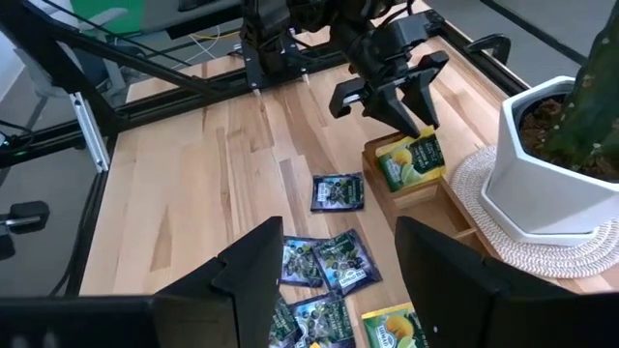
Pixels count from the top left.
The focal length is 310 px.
Prompt: Moving sideways at a steady speed, the wooden tray at pixel (427, 202) would exit the picture slowest by heading which way, right or left?
Response: left

Prompt: Should a planner that only sees the left half of the picture be able to grasp the yellow lemon-lime sachet at pixel (411, 160)?
Response: no

